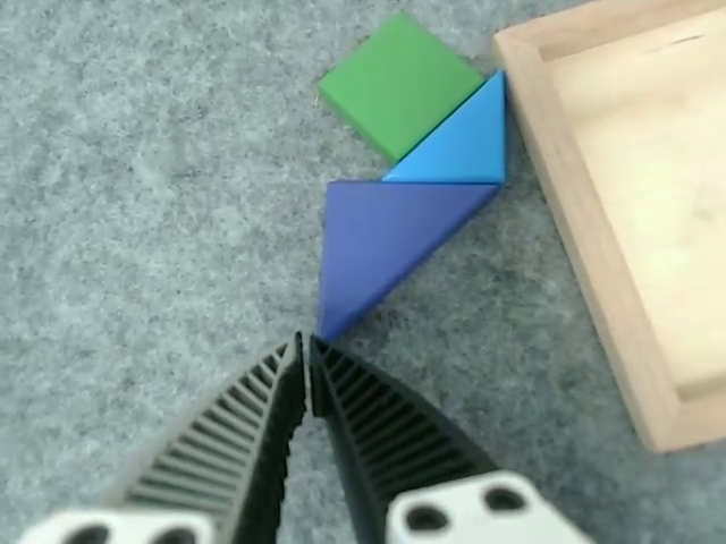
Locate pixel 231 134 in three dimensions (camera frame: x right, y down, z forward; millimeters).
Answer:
(-41, -44, 162)

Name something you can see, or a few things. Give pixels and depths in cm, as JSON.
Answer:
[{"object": "light blue triangle", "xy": [465, 143], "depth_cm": 14.2}, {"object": "green square", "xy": [398, 83], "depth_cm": 14.9}, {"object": "dark blue triangle", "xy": [386, 238], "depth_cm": 13.9}]

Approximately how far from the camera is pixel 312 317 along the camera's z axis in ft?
0.48

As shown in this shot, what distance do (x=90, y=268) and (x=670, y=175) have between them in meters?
0.17

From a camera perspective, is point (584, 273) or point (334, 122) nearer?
point (584, 273)

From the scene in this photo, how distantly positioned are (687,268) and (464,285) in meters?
0.06

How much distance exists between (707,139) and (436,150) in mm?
74

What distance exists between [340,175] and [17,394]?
115mm

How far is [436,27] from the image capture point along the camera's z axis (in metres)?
0.16

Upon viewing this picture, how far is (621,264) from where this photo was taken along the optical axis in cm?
12.9

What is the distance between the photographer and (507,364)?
0.448 feet

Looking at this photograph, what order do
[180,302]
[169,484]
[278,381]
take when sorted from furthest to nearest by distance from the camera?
[180,302] > [278,381] > [169,484]

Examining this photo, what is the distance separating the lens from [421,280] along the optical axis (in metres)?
0.14

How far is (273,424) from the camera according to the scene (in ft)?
0.32

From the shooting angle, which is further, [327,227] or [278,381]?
[327,227]

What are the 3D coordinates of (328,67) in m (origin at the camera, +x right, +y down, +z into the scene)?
(-0.011, -0.066, 0.164)

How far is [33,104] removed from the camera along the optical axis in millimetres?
175

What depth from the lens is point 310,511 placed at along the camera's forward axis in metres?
0.14
